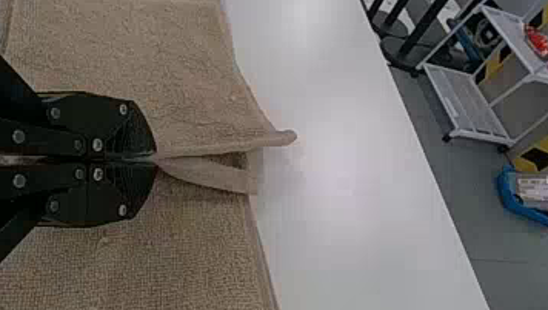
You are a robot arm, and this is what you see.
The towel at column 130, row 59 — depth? Its depth is about 26.2 cm.
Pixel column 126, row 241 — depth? Its depth is about 19.0 cm.
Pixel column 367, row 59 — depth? Its depth is about 40.0 cm.
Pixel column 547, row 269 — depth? Its depth is about 147.4 cm.
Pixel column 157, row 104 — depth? Its depth is about 24.3 cm.
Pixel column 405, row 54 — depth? Its depth is about 212.2 cm.
